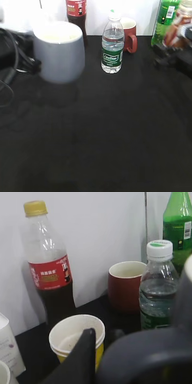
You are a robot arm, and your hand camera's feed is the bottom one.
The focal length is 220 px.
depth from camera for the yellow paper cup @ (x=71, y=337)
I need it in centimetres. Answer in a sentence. The yellow paper cup @ (x=71, y=337) appears at a camera distance of 27.6 cm.
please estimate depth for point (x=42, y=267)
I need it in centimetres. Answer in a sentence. From the viewpoint of this photo, point (x=42, y=267) is 29.2 cm away.
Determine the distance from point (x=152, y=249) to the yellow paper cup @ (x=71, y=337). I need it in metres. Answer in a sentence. The distance of point (x=152, y=249) from the yellow paper cup @ (x=71, y=337) is about 0.141 m.
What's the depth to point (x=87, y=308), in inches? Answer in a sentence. The camera sees point (x=87, y=308) at a depth of 17.0 in.
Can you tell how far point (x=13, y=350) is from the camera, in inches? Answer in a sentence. Looking through the camera, point (x=13, y=350) is about 11.3 in away.
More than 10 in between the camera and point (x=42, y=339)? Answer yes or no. Yes.
